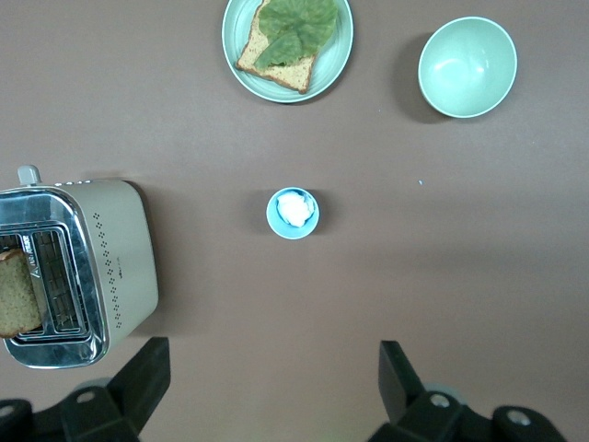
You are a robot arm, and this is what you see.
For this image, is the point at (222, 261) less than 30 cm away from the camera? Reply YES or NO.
NO.
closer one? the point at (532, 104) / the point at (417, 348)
The point at (532, 104).
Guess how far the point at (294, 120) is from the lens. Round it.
58 cm.
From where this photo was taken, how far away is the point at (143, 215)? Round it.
60 cm.
